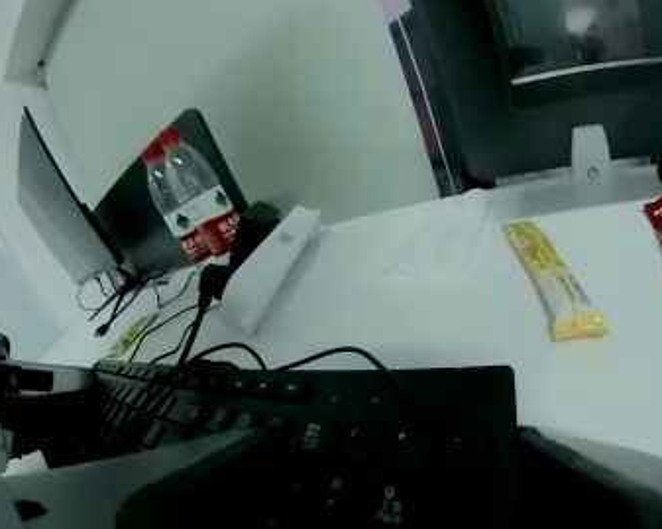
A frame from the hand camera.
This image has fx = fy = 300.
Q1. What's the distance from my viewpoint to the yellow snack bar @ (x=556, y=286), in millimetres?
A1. About 130 mm

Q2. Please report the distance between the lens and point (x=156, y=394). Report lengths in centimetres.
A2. About 17.2 cm

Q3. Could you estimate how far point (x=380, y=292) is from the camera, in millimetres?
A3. About 220 mm

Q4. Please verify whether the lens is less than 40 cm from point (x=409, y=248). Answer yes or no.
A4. Yes

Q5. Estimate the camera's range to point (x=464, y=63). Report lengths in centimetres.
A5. About 24.2 cm

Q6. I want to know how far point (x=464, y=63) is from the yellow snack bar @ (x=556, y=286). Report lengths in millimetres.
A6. About 238 mm

